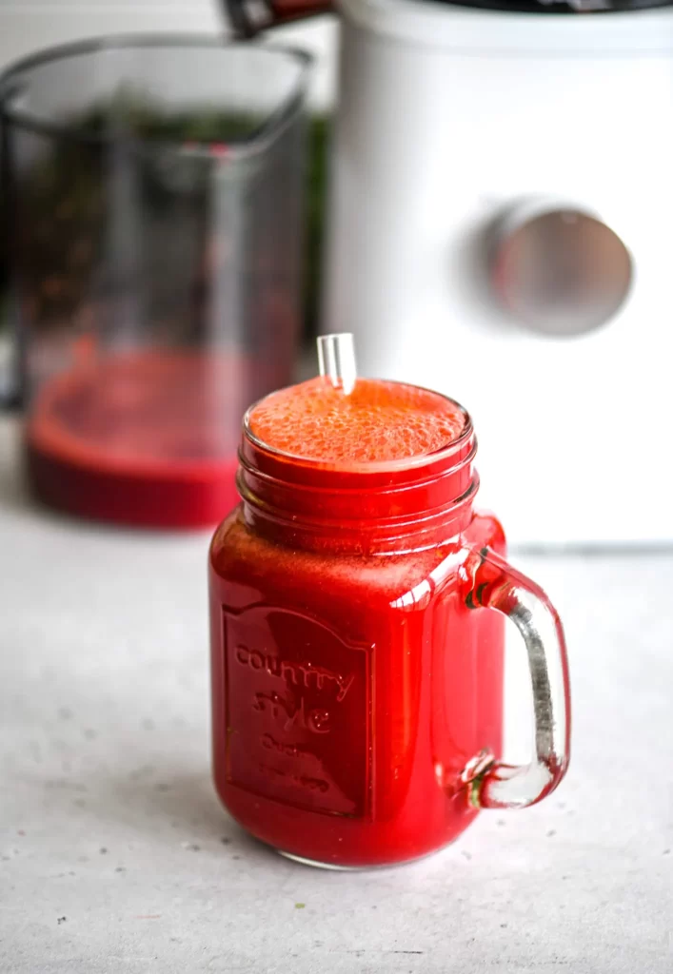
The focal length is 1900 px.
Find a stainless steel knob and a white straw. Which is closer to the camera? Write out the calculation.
Stainless steel knob: at (558, 268), depth ≈ 67.2 cm
White straw: at (338, 360), depth ≈ 53.5 cm
Comparison: 53.5 < 67.2
Answer: white straw
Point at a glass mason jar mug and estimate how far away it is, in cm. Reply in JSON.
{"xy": [369, 633], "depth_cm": 50.2}
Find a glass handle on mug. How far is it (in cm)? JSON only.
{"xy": [544, 681], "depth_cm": 51.7}
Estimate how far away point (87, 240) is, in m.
0.76
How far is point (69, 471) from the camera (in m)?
0.77
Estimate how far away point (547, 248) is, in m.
0.67
